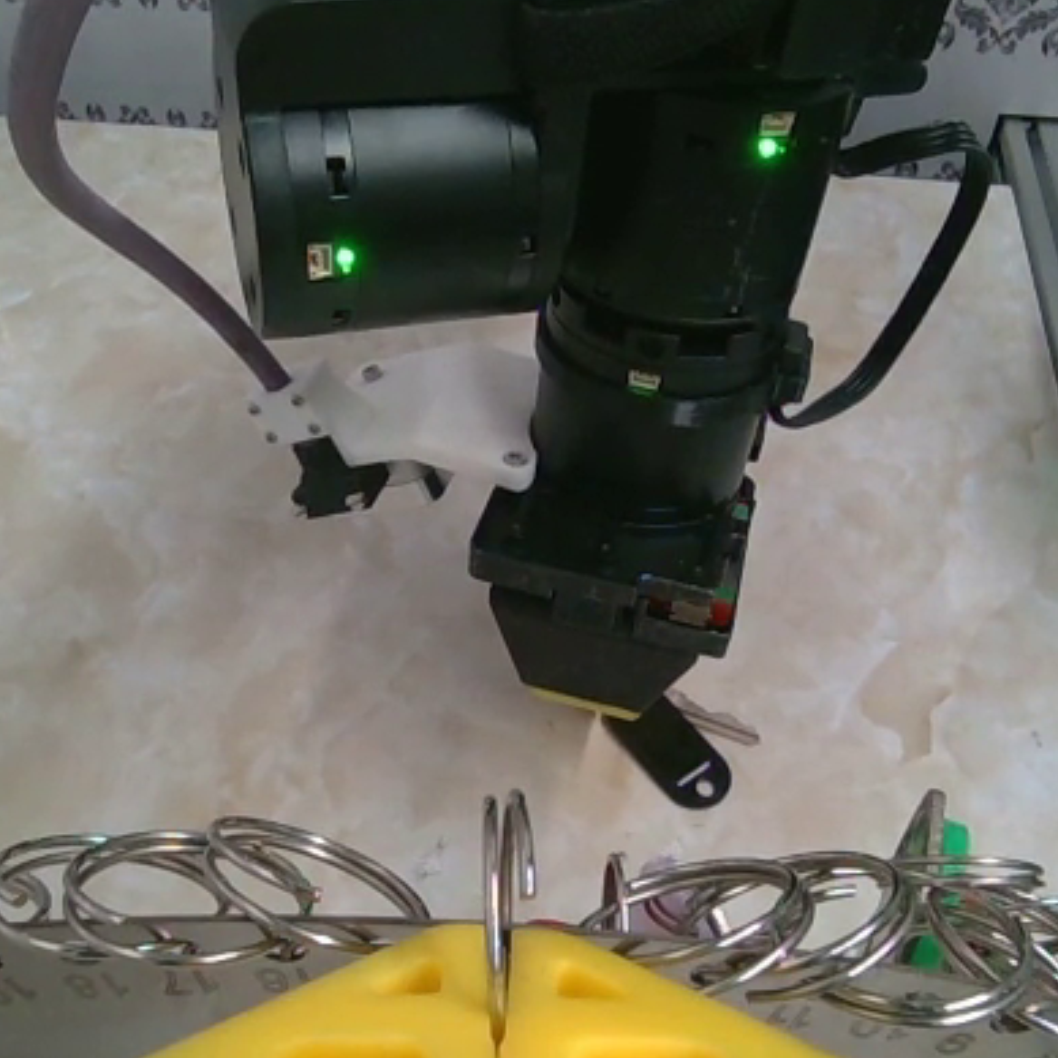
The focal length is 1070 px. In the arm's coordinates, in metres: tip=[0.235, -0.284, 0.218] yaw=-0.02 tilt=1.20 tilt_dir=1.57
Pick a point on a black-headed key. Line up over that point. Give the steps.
Black-headed key: pixel (681, 760)
Where the gripper would land: below the picture
Offset right in the picture ~ 0.051 m
Offset up in the picture ~ 0.155 m
Picture right, in the arm's axes = (cos(yaw), sin(yaw)) = (cos(-0.02), sin(-0.02)) = (1.000, -0.020)
Picture up, in the arm's axes = (-sin(yaw), cos(yaw)) = (0.020, 1.000)
Move = offset right * picture right + offset up * picture up = 0.051 * (1.000, -0.020) + 0.155 * (0.020, 1.000) = (0.054, 0.154) m
Target = tip + move = (0.235, -0.284) + (0.054, 0.154) = (0.289, -0.130) m
Length of the move = sqrt(0.054**2 + 0.154**2) = 0.163 m
Lined up already (within 0.02 m)? 0.163 >= 0.02, so no
